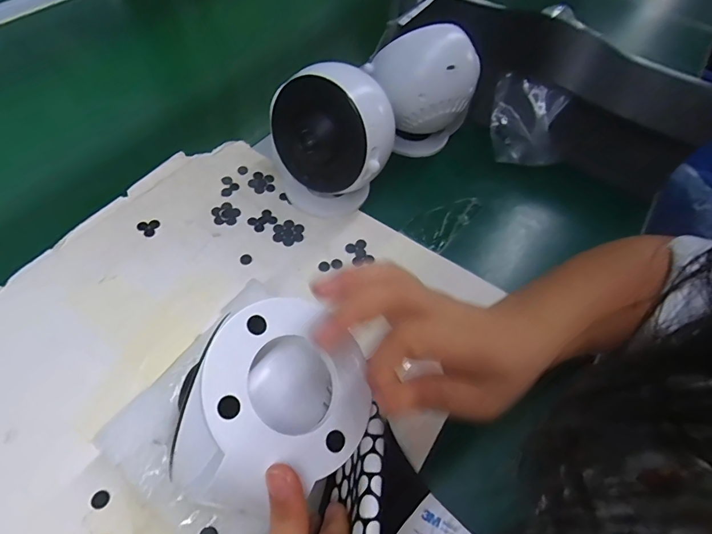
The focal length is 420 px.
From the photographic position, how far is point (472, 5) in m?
0.569

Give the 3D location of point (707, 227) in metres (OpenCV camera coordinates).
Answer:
(0.577, -0.064, 0.698)

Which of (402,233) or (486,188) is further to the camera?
(486,188)

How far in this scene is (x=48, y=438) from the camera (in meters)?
0.286

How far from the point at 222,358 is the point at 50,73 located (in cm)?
113.6

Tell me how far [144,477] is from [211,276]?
0.165m

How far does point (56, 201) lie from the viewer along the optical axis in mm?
1087

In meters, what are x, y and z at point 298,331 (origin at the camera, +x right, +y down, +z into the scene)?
(-0.029, 0.033, 0.217)

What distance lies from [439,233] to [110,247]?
298 mm

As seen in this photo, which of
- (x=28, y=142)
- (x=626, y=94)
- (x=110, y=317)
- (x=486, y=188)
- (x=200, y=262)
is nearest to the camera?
(x=110, y=317)

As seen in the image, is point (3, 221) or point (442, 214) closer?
point (442, 214)

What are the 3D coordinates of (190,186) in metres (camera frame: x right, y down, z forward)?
(-0.161, -0.079, 0.415)

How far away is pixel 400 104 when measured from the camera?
0.420 metres

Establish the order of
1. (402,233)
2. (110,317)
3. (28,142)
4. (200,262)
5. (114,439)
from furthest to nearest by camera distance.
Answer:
(28,142), (402,233), (200,262), (110,317), (114,439)

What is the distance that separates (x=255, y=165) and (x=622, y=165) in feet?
1.299

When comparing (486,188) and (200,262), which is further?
(486,188)

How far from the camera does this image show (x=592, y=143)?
45.4 cm

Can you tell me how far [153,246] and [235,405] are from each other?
23.9 centimetres

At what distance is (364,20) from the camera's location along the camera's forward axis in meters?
0.608

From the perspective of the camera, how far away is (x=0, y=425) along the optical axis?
0.933 feet

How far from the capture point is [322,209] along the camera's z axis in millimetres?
416

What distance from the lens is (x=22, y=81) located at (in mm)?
970

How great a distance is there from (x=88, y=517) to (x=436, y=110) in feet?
1.375
